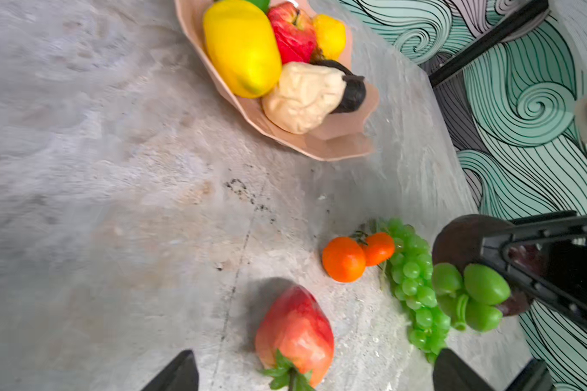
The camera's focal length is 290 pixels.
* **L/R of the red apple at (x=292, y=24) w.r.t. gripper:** Left.
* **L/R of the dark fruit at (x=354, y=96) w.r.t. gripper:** Right.
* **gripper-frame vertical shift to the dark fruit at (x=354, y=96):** 3.8 cm up.
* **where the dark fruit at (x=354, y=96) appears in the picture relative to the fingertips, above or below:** Above.
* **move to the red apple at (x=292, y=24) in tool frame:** 2.0 cm left, 10.4 cm up, 27.7 cm forward.
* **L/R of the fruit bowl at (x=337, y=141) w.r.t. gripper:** Right.
